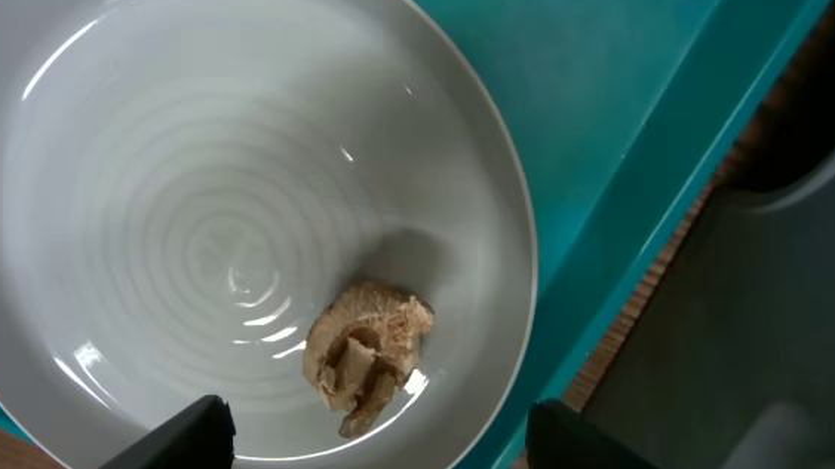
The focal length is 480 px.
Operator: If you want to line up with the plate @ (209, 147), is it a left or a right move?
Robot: The answer is left.
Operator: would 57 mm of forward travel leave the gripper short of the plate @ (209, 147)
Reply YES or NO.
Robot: YES
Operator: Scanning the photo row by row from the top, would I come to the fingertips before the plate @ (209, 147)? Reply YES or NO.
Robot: NO.
